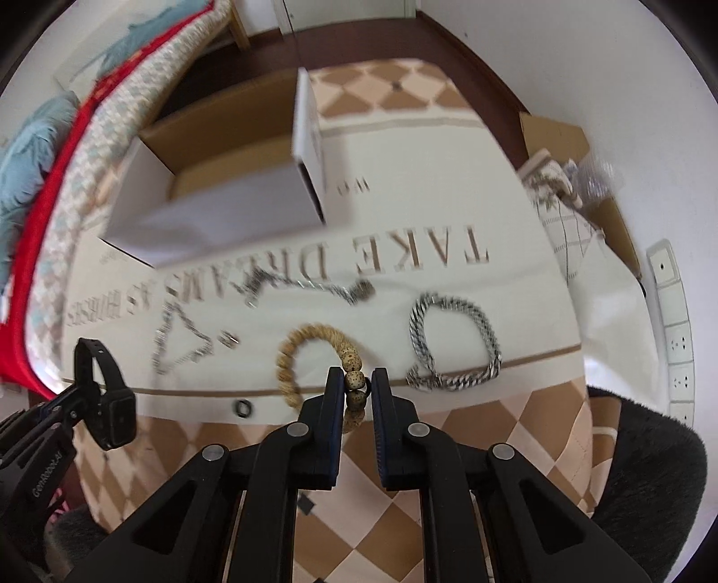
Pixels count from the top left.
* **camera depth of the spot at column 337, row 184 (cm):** 21.0
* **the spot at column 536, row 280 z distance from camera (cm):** 17.5
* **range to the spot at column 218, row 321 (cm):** 19.2
